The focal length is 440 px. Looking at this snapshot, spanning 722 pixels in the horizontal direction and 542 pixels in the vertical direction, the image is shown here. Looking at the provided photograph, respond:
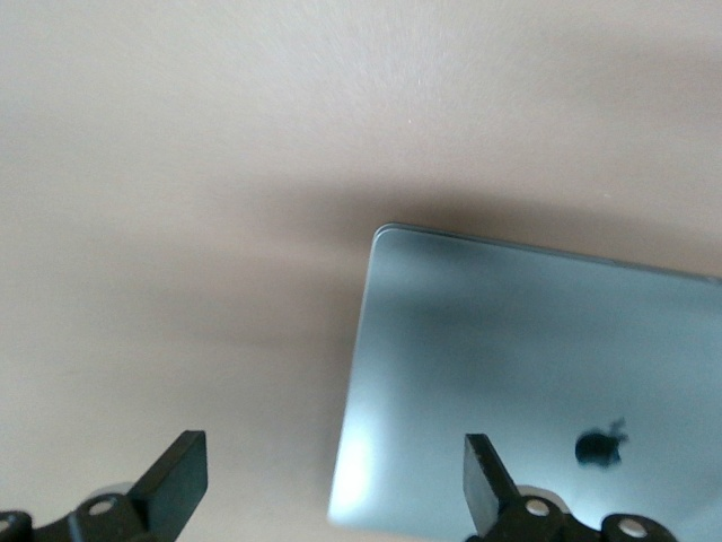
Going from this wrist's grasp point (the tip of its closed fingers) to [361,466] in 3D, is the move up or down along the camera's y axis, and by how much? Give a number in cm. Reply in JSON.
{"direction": "down", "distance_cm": 5.7}

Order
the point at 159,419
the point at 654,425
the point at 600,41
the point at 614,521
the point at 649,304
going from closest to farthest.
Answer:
the point at 614,521, the point at 600,41, the point at 649,304, the point at 654,425, the point at 159,419

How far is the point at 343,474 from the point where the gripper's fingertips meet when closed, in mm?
128

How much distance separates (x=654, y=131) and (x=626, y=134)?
0.013m

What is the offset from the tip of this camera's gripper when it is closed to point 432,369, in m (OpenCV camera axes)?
(0.049, -0.010, 0.081)

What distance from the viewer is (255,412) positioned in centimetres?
26.9

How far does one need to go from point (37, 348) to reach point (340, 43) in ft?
0.814

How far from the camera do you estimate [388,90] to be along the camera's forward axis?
0.665 feet

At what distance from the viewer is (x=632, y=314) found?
22.9cm

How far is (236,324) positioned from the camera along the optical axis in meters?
0.249

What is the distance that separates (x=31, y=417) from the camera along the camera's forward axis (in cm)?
28.1

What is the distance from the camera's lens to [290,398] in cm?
26.4

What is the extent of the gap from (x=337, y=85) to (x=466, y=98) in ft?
0.197

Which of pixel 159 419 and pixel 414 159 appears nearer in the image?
pixel 414 159

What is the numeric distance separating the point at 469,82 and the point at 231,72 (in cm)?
11.1

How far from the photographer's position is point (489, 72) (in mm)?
198

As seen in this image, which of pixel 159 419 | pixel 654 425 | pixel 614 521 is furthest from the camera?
pixel 159 419

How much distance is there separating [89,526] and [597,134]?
9.27 inches

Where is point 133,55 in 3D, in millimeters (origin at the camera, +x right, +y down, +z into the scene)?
(-108, -103, 203)

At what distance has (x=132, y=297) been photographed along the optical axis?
24.7 centimetres

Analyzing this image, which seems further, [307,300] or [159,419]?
[159,419]

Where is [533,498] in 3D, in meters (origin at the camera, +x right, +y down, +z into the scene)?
(0.042, 0.055, 0.107)

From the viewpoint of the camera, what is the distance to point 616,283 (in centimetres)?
22.4

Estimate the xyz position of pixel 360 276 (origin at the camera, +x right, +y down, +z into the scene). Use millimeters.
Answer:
(-2, 0, 235)

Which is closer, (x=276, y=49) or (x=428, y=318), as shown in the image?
(x=276, y=49)

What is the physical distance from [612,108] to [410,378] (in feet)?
0.553

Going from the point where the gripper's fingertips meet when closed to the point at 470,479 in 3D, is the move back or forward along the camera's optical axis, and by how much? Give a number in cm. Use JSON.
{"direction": "back", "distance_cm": 2.5}
